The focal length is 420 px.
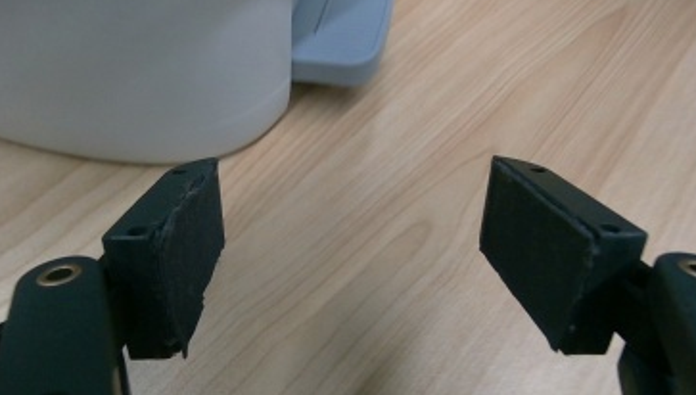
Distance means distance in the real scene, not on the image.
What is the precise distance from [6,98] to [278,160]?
9.9 cm

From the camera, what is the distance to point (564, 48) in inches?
8.83

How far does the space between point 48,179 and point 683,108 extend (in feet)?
0.931

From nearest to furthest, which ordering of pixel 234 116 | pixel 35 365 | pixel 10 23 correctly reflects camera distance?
pixel 35 365, pixel 10 23, pixel 234 116

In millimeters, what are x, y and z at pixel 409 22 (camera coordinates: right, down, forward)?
(33, -96, 229)

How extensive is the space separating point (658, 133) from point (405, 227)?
0.130 metres

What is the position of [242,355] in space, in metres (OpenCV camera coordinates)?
(-0.033, 0.050, 0.129)

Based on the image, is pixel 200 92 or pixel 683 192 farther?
pixel 683 192

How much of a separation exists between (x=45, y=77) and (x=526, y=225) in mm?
148

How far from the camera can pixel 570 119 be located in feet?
0.642

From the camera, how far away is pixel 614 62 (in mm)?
221

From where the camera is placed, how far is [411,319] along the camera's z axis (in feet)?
0.457

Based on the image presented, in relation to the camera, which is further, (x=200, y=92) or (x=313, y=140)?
(x=313, y=140)

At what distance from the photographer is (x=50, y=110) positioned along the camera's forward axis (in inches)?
5.56

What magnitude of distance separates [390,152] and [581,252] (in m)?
0.110

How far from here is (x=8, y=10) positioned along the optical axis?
0.111 metres

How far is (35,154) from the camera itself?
16.4 cm

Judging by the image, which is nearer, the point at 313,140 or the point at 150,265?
the point at 150,265

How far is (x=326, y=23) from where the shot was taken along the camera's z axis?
0.566ft

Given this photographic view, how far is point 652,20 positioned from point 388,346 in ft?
0.800

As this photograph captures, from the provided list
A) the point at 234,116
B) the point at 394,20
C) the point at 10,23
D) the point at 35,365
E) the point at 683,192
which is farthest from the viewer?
the point at 394,20

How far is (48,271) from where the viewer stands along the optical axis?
0.068 m

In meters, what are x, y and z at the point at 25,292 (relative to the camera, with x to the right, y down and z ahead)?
(-0.051, 0.015, 0.063)
